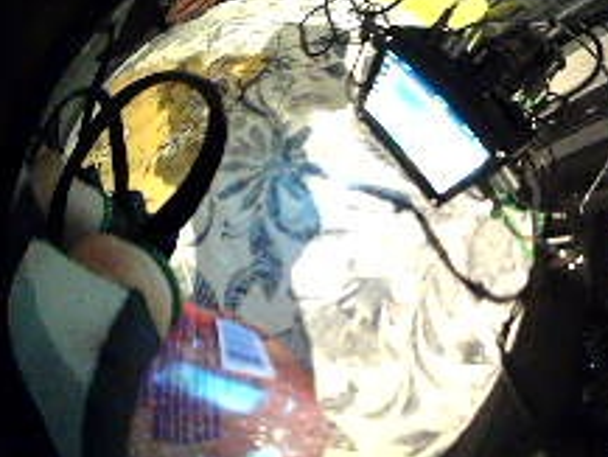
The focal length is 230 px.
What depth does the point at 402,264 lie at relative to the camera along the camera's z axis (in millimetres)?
186

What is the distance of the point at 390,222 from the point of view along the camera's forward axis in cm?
19.5

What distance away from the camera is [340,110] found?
0.226 metres

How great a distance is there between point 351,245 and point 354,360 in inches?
3.87

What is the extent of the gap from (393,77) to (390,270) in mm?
164

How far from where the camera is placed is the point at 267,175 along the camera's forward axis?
0.207 metres

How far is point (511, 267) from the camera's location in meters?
0.181

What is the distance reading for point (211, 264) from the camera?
187 mm

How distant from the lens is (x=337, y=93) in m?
0.233

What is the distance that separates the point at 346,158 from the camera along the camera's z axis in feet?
0.693

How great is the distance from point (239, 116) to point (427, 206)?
213 millimetres

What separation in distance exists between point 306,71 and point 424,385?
0.366 m

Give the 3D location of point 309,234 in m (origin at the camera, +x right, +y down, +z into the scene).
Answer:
(0.005, 0.005, 0.193)

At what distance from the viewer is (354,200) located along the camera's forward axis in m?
0.201

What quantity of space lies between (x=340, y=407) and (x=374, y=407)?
1.23 inches

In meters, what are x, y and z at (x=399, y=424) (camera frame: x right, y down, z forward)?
(0.077, 0.183, 0.146)

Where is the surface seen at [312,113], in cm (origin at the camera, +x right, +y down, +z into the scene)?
(0.2, -12.0, 22.5)

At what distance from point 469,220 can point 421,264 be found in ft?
0.258
